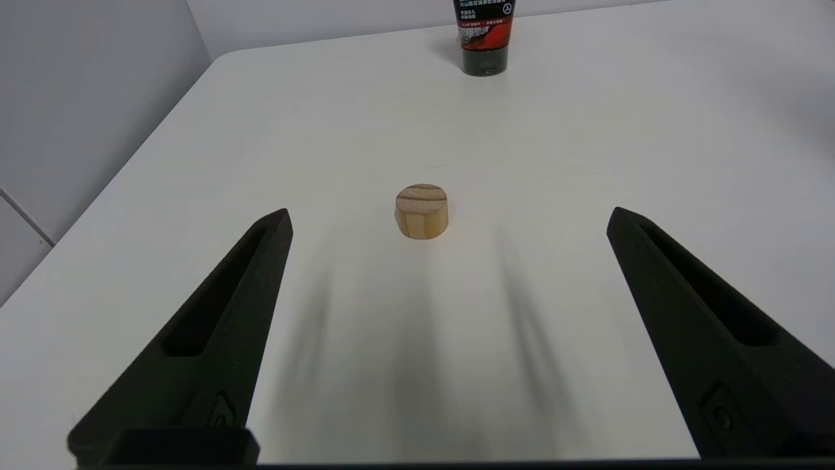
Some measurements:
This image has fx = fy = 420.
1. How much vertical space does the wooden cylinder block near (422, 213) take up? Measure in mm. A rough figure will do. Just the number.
23
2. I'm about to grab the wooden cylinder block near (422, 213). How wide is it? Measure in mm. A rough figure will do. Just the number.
30
